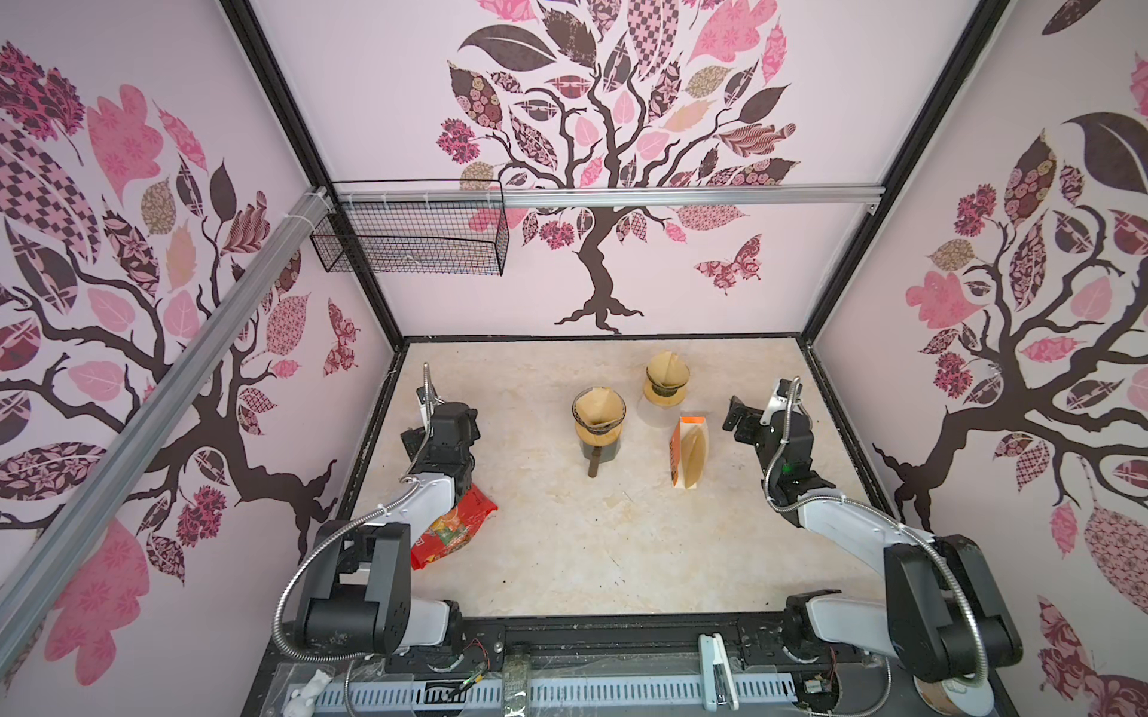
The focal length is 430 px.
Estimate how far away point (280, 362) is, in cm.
79.9
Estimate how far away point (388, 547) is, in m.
0.447
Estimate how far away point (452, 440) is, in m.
0.698
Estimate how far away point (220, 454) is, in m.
0.668
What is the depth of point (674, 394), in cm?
99.0
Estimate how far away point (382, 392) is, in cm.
117.1
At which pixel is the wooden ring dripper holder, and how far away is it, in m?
(599, 440), 0.895 m
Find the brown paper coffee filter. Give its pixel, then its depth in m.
(598, 405), 0.907 m
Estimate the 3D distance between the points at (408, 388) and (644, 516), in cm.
67.1
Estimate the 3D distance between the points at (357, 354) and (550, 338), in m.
0.497
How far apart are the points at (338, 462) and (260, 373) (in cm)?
29.8
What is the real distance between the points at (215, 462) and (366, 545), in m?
0.375
